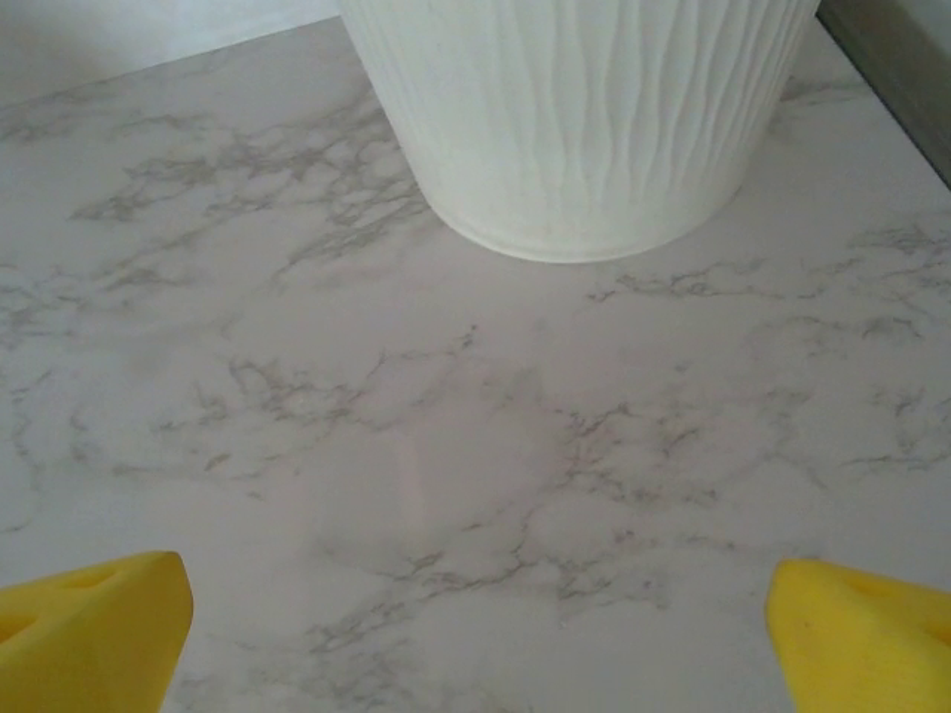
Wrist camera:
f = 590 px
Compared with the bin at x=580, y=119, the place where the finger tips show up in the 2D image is lower.
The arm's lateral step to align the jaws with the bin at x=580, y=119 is 4.0 cm to the right.
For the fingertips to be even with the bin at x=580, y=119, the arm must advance 18.9 cm.
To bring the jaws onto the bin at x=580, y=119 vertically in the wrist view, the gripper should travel 6.2 cm up.
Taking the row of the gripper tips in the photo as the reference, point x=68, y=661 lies below it.
